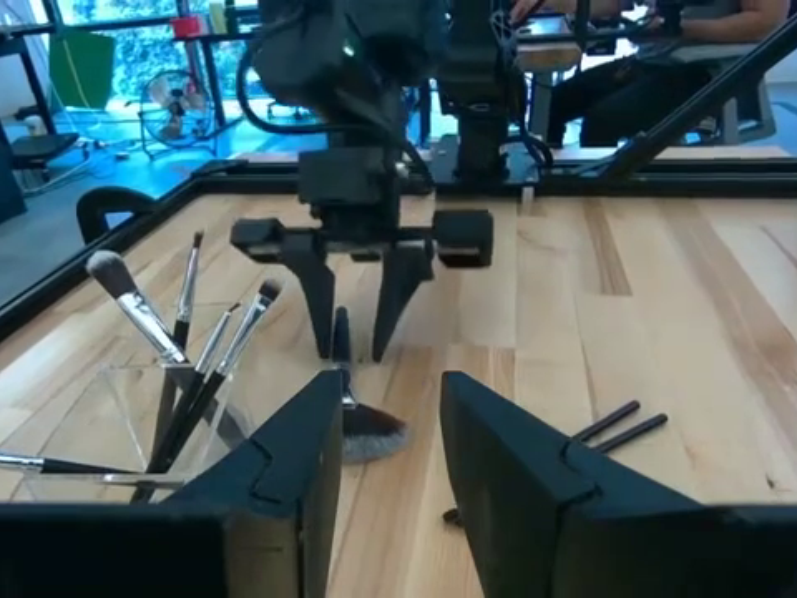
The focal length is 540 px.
how much do we shift the wrist sideways to center the fingers on the silver ferrule at 136,308
In centimeters, please. Format: JSON Use signs: + is left. -> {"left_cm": 12.1}
Estimate the camera's range to the slim black makeup brush at 372,431. In centimeters, please. Format: JSON -> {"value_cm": 30.9}
My camera shows the slim black makeup brush at 372,431; should I move up or down in this frame to point straight at it? Format: JSON -> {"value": "down"}
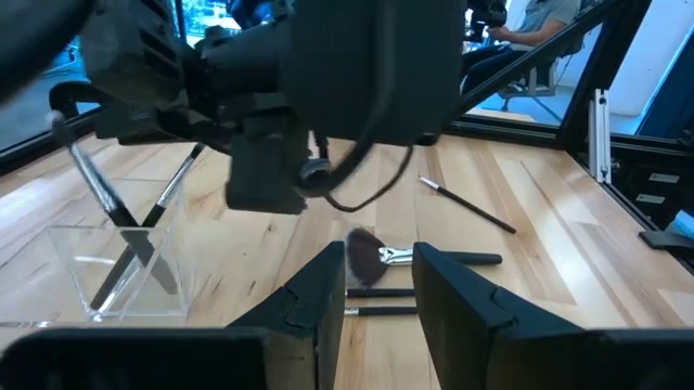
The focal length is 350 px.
how much do we shift the wrist sideways to center the fingers on the handle at 355,293
In centimeters, please. Format: JSON Count left as positive. -> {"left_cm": 0.6}
Estimate the camera's range to the handle at 355,293. In centimeters, please. Format: JSON -> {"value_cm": 28.7}
My camera shows the handle at 355,293; should I move up or down in this frame to point straight at it? Format: JSON -> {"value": "down"}
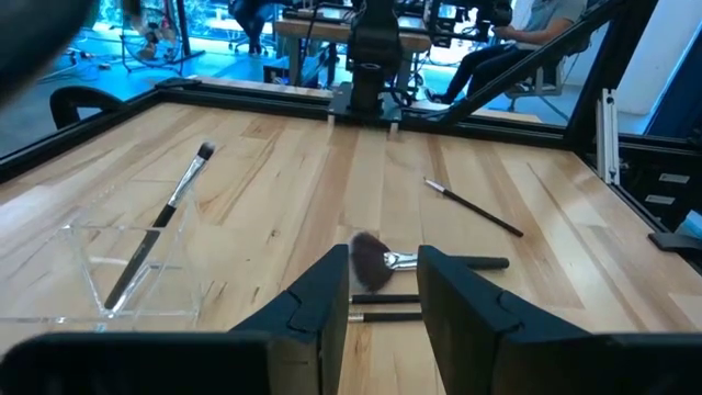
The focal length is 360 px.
how much do we shift the wrist sideways to center the fingers on the handle at 359,300
In centimeters, please. Format: JSON Positive means left. -> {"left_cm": 0.6}
Estimate the camera's range to the handle at 359,300. In centimeters, please. Format: JSON -> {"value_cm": 28.6}
My camera shows the handle at 359,300; should I move up or down in this frame to point straight at it? Format: JSON -> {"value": "down"}
